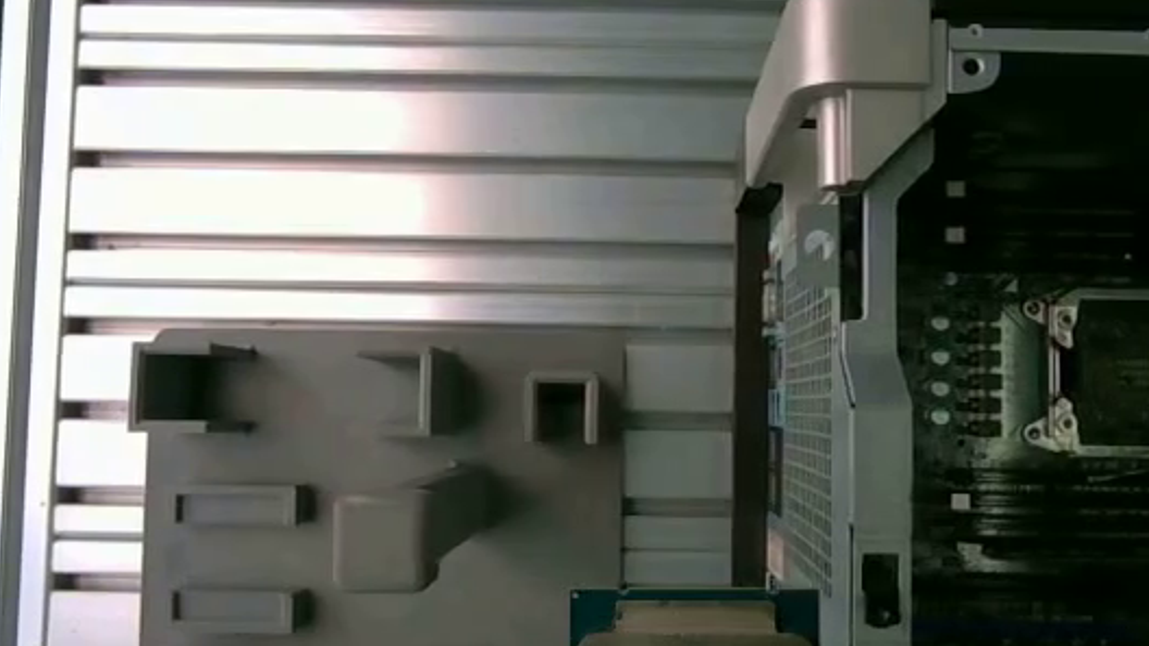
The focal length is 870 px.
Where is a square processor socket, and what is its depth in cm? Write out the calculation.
Pixel: (1137, 359)
Endpoints: (1128, 291), (1130, 452)
Span in the image = sqrt((1130 - 1128)^2 + (452 - 291)^2) = 161 px
True span: about 7.2 cm
Distance from the camera = focal length * true span / span in the image = 870 * 7.2 / 161 = 38.9 cm
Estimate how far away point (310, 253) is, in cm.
40.5
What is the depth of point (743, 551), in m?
0.381
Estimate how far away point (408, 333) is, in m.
0.399
